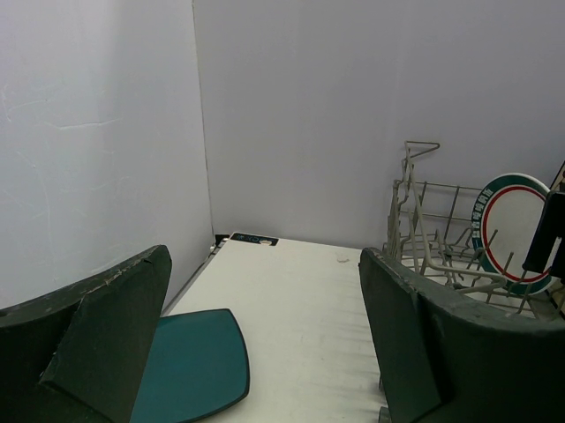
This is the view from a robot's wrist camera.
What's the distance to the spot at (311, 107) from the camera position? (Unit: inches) 26.5 inches.
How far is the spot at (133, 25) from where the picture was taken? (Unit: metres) 0.483 metres.
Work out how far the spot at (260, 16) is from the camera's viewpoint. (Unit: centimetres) 62.1 centimetres.
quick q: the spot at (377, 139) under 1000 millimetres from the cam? Yep.
